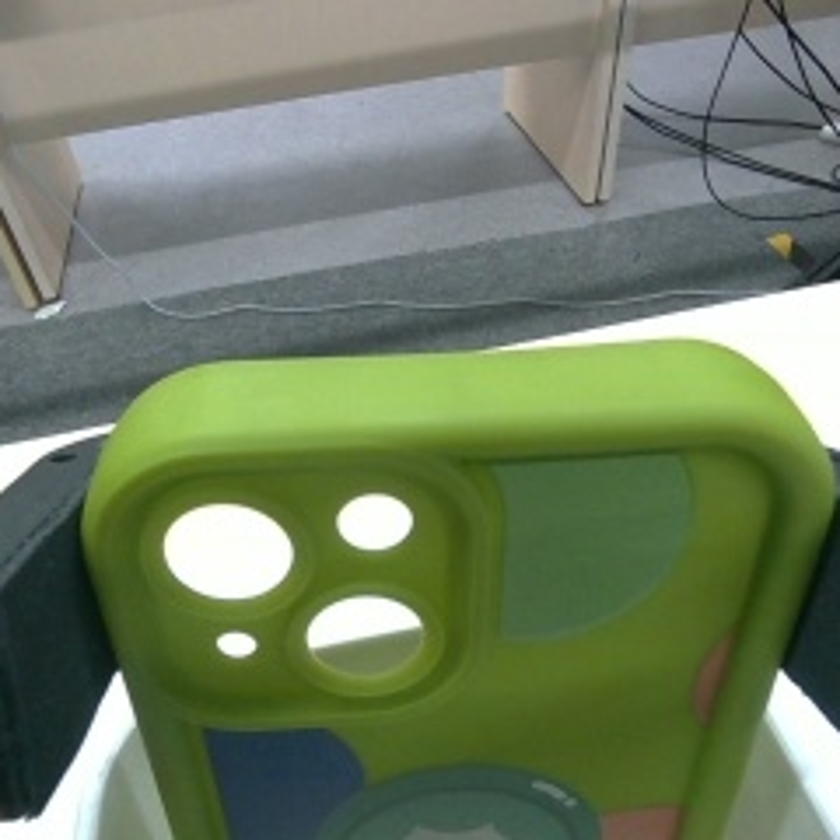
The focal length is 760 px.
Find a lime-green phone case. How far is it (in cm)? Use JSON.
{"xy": [456, 656], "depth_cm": 7.9}
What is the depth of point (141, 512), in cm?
7.2
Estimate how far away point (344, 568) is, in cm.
7.4
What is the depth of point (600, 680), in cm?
8.3
